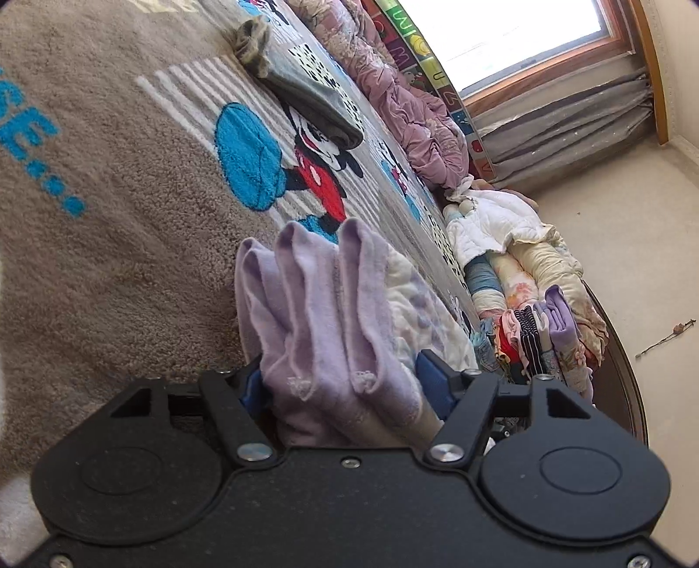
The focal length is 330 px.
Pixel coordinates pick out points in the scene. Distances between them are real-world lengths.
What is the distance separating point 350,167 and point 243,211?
28.7cm

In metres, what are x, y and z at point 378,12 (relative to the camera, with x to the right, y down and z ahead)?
(0.133, -1.325, 1.200)

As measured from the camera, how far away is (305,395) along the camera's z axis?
0.10 meters

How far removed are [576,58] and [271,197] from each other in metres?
2.17

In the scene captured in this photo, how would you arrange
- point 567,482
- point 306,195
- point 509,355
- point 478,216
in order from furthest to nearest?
point 478,216 > point 509,355 > point 306,195 > point 567,482

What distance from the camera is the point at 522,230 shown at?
1.08m

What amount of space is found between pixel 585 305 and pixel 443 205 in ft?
2.85

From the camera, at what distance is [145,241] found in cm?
12.1

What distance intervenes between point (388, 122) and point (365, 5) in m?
0.68

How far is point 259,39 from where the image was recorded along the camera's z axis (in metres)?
0.28

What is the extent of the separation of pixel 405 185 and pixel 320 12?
2.698 feet

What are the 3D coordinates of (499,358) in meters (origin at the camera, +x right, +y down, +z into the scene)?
(0.313, 0.162, 0.628)

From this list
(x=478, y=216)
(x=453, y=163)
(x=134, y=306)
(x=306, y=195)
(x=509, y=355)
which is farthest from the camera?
(x=453, y=163)

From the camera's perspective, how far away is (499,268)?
1.07 meters

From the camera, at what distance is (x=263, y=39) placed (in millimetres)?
289

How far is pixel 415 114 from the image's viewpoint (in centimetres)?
139.0

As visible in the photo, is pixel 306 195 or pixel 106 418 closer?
pixel 106 418

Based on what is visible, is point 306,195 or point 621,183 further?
point 621,183

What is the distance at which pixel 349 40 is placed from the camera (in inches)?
42.00

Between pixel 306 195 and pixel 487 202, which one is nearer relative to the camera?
pixel 306 195

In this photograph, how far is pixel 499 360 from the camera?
24.79 inches

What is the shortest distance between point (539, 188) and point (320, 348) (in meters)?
2.31

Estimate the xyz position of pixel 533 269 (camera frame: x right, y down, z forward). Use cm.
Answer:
(62.5, -4.0, 99.5)
